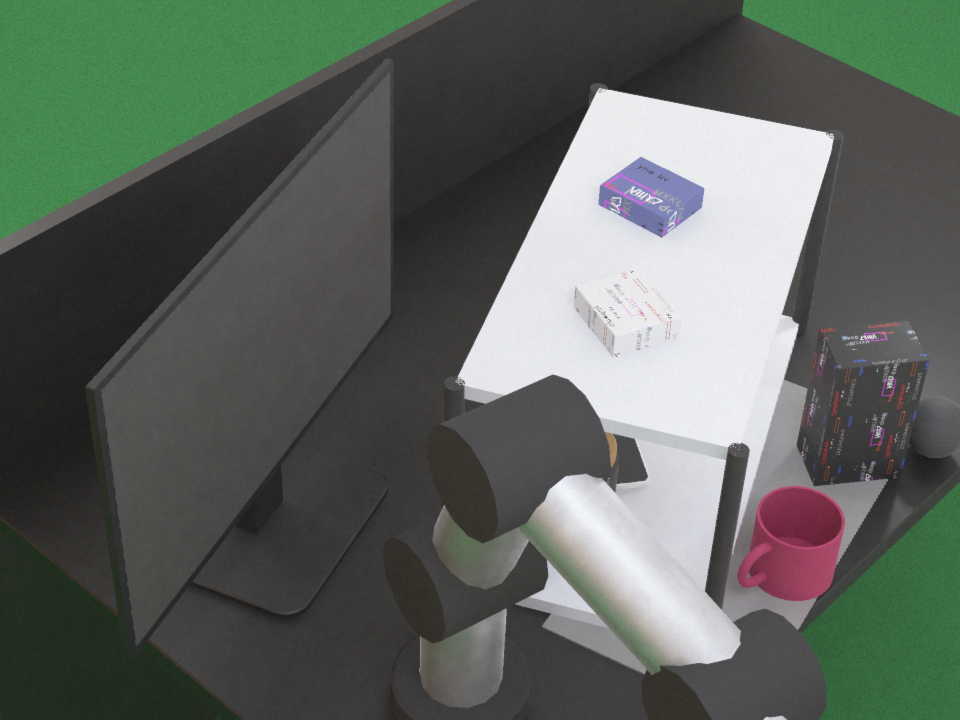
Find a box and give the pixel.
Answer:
[651,196]

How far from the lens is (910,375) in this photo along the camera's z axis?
193.1 centimetres

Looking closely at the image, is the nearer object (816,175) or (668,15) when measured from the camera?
(816,175)

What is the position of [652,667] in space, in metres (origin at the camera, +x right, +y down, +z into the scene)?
(0.137, 0.243, 1.494)

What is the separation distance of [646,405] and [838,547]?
0.307 meters

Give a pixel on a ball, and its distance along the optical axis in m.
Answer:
(936, 427), 2.013 m

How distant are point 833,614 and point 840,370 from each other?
0.943 m

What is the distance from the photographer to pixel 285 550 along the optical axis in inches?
75.42

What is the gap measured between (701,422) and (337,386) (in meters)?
0.465

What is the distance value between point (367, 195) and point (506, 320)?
0.748 ft

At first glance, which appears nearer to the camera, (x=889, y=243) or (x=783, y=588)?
(x=783, y=588)

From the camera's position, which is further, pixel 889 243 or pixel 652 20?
pixel 652 20

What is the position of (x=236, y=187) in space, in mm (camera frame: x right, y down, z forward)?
(-270, -191, 2088)

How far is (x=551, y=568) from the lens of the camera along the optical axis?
6.225 ft

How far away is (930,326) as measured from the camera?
2229 mm

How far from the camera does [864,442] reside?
1986 mm

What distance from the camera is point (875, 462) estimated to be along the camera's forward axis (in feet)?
6.593

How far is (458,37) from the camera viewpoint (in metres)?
2.266

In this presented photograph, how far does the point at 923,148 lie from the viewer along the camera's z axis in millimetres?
2506
